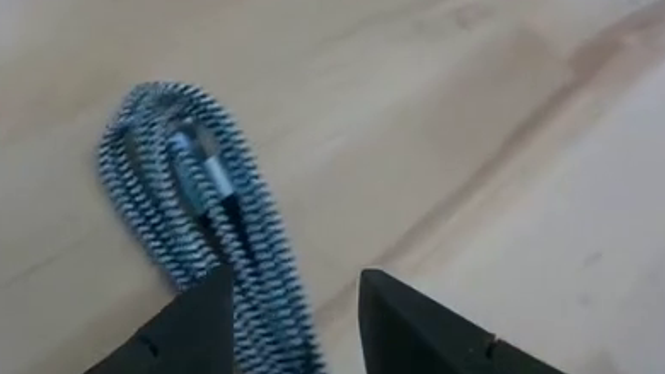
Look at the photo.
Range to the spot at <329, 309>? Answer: I'd estimate 14.0 cm.
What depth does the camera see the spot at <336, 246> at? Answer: Estimated at 14.7 cm.
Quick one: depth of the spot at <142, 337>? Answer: It's about 7.2 cm away.
